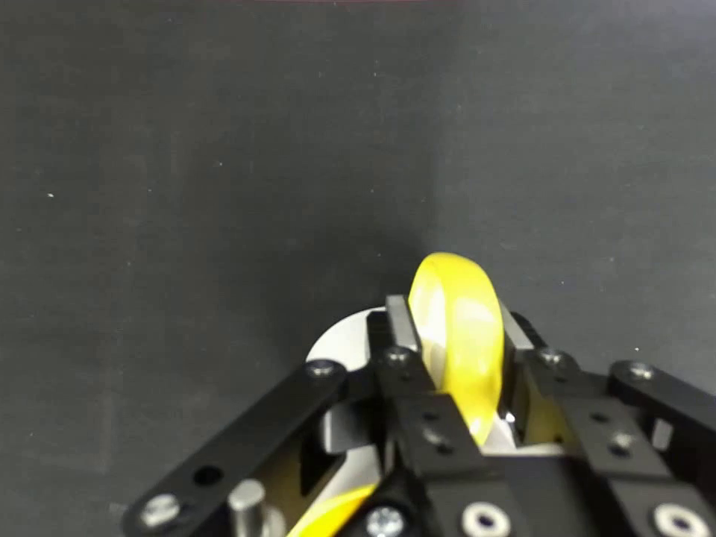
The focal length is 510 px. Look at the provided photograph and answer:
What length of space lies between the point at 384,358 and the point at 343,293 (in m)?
0.090

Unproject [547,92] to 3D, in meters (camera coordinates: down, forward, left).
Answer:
(-0.062, 0.183, -0.067)

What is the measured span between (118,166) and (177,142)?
25 mm

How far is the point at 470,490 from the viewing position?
0.245ft

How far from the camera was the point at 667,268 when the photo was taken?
21.0cm

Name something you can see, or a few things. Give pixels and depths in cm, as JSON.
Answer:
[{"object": "mat", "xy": [208, 186], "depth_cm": 19.3}]

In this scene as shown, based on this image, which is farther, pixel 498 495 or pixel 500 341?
pixel 500 341

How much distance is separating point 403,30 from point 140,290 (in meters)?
0.144

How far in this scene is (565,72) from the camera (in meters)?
0.181

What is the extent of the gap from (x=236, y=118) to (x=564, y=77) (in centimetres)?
11.7

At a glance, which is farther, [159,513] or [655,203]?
[655,203]

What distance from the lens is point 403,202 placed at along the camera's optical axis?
0.197 meters

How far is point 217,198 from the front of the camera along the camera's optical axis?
0.640 feet

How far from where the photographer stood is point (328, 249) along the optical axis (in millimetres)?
204

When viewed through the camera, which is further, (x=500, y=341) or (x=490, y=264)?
(x=490, y=264)

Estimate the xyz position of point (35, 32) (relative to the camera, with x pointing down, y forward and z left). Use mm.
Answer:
(-81, 172, 111)

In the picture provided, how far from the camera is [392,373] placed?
11.6 centimetres

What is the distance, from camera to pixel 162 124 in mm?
184
